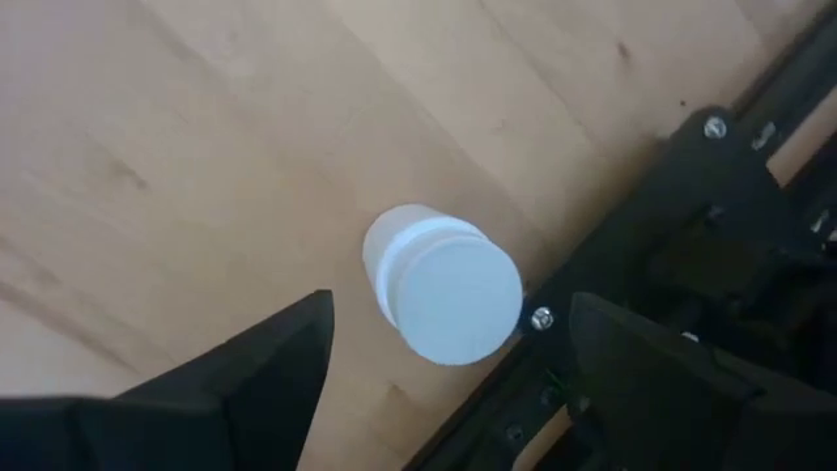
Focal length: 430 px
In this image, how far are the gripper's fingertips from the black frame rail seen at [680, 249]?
10.1 cm.
